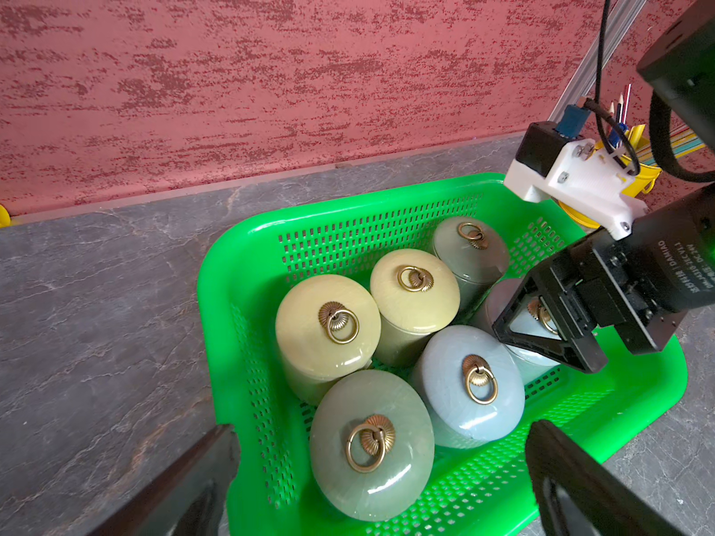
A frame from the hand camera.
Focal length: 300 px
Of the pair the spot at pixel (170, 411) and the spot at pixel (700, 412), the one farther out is the spot at pixel (700, 412).
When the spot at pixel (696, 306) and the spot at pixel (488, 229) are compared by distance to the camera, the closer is the spot at pixel (696, 306).
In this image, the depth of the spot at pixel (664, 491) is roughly 26.7 cm.
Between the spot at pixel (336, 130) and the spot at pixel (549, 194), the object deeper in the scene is the spot at pixel (336, 130).
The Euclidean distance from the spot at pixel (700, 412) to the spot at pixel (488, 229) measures 32.0 cm.
